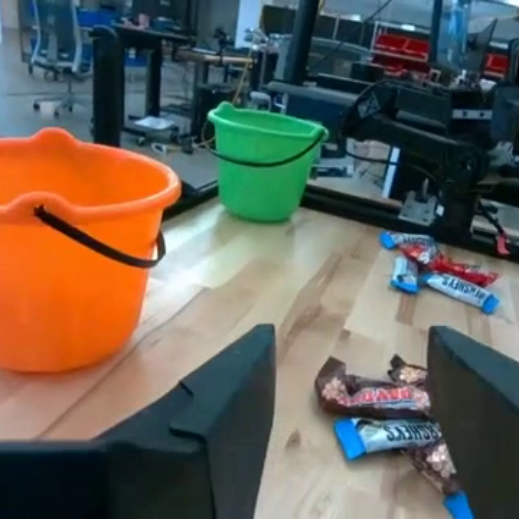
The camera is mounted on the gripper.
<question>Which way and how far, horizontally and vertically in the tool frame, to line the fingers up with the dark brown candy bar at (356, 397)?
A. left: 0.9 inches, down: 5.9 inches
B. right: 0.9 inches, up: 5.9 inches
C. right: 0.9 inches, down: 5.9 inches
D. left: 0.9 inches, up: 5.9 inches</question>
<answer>C.</answer>
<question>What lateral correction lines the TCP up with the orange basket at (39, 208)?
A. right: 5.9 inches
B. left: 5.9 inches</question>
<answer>B.</answer>
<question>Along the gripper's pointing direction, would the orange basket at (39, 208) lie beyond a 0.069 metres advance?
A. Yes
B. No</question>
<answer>A.</answer>
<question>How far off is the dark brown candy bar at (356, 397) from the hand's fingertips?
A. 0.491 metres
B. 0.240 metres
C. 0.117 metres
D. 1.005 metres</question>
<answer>B.</answer>
